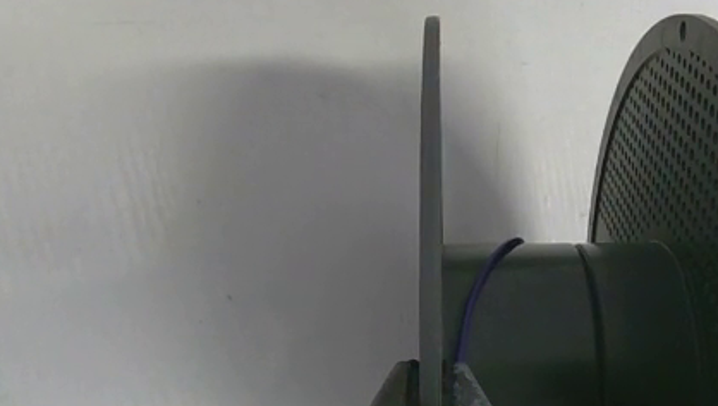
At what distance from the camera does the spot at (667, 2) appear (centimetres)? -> About 35.1 cm
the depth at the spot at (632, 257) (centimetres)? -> About 18.4 cm
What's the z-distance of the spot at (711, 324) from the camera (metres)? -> About 0.159 m
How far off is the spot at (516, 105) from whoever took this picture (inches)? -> About 12.7 in
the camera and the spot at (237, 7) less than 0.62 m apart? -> Yes
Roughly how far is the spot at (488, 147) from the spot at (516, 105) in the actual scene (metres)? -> About 0.023 m
